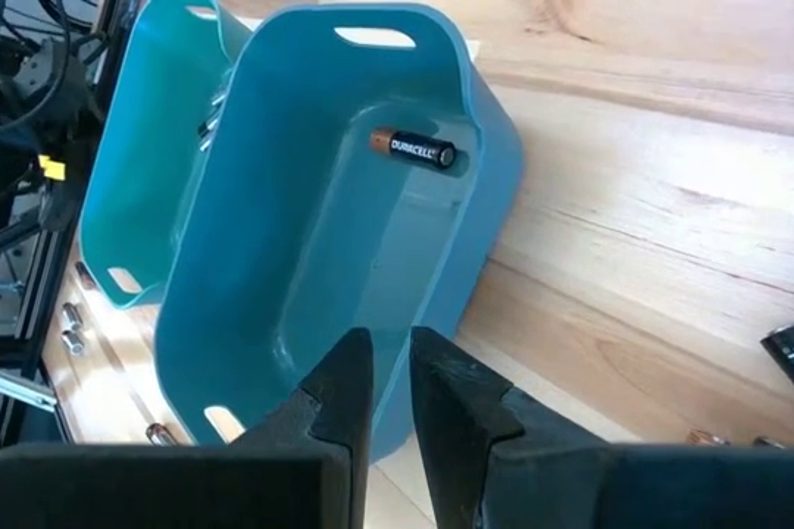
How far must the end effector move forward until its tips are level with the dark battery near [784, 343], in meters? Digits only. 0.027
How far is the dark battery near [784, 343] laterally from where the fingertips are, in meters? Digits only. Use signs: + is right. 0.119
